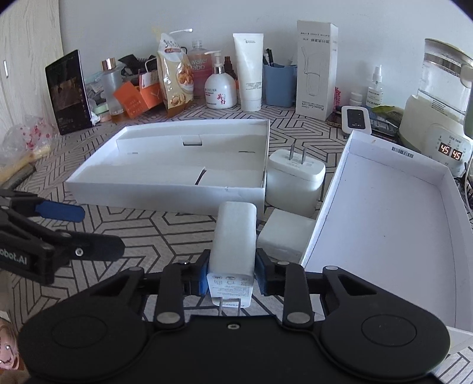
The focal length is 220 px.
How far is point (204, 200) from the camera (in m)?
0.22
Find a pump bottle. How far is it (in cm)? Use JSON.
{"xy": [220, 89], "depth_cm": 46.2}
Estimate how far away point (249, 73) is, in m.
0.41
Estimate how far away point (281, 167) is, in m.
0.20
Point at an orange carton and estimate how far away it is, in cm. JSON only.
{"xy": [139, 99], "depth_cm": 46.6}
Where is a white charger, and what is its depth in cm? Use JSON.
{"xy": [235, 236], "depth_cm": 12.7}
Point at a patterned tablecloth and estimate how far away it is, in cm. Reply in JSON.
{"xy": [165, 230], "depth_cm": 22.1}
